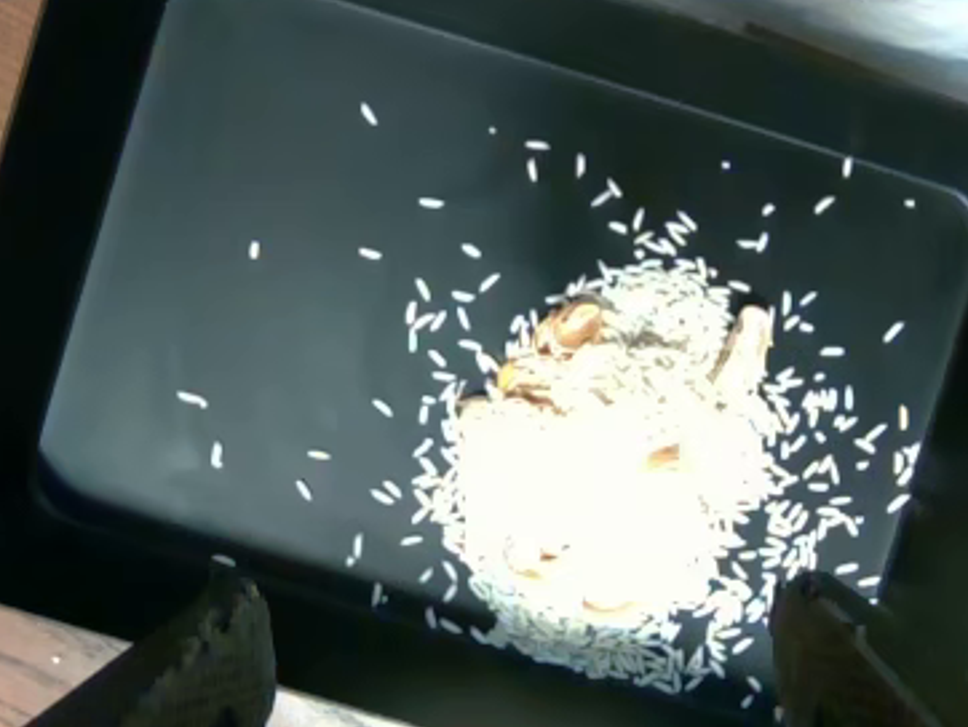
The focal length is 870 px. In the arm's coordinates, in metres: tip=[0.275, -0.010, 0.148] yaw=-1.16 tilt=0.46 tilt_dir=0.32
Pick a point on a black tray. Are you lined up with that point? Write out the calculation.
Black tray: at (250, 14)
Spot straight below the gripper: (487, 435)
Offset right in the picture: about -0.069 m
Offset up in the picture: about 0.120 m
Picture right, in the arm's axes = (cos(yaw), sin(yaw)) = (cos(-1.16), sin(-1.16)) = (0.399, -0.917)
Picture up, in the arm's axes = (-sin(yaw), cos(yaw)) = (0.917, 0.399)
Move = offset right * picture right + offset up * picture up = -0.069 * (0.399, -0.917) + 0.120 * (0.917, 0.399) = (0.083, 0.111) m
Target = tip + move = (0.275, -0.010) + (0.083, 0.111) = (0.358, 0.101) m
Length of the move = sqrt(0.083^2 + 0.111^2) = 0.139 m
Lined up (within 0.02 m)? 0.139 >= 0.02, so no
